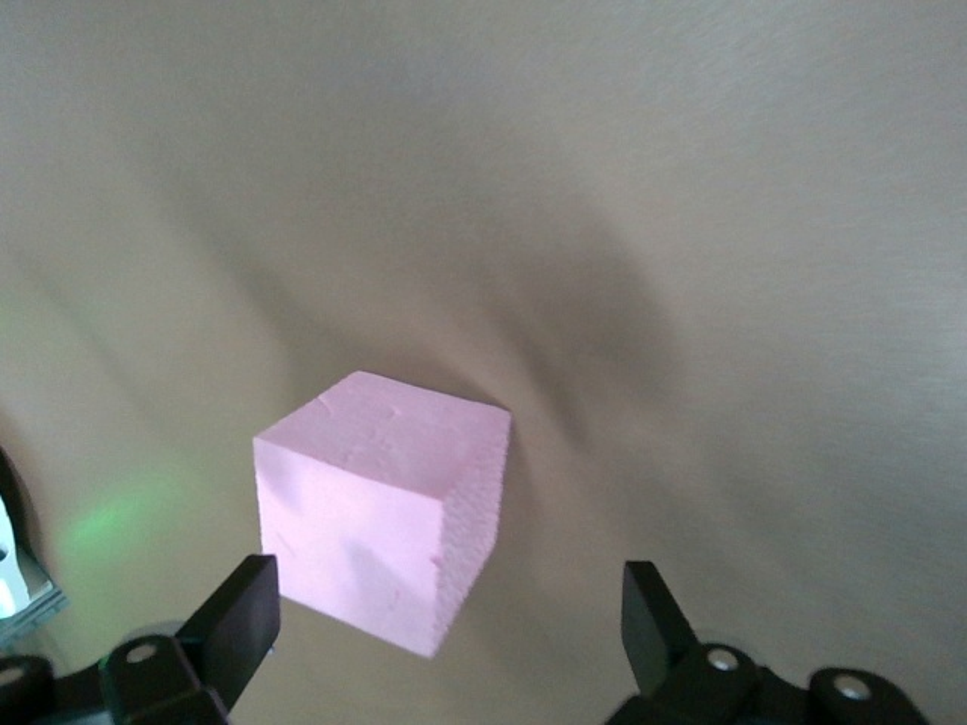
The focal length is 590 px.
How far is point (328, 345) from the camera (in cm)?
22.5
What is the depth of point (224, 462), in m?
0.270
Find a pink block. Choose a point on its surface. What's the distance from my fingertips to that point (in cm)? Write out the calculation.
Where the fingertips would meet: pixel (451, 590), depth ≈ 16.4 cm
Pink block: pixel (381, 476), depth ≈ 16.9 cm
Ahead = object depth - fingertip depth = 16.9 - 16.4 = 0.5 cm
Right of the fingertips ≈ -2.0 cm
Down from the fingertips ≈ -3.1 cm
Total distance = sqrt(ahead^2 + right^2 + down^2) = sqrt(0.5^2 + (-2.0)^2 + (-3.1)^2) = 3.7 cm
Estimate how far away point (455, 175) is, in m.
0.184
